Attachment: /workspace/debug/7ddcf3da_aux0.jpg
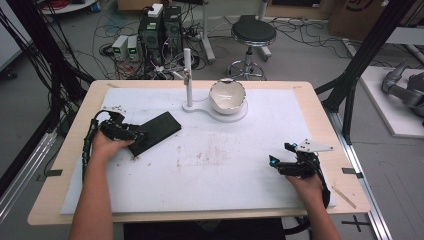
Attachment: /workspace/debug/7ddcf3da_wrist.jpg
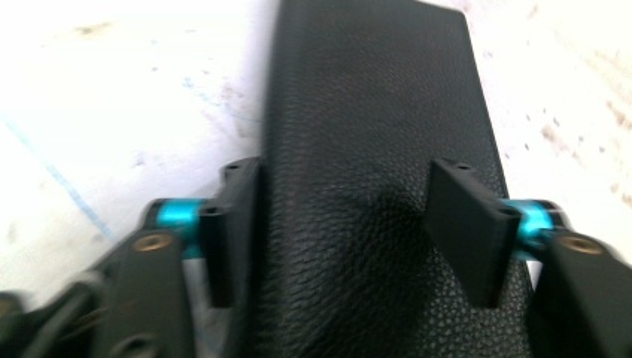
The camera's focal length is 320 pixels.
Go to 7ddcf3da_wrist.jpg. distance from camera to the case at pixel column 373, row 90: 13.5 cm
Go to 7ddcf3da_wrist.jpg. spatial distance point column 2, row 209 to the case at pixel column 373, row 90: 12.8 cm
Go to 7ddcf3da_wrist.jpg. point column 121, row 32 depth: 12.7 cm
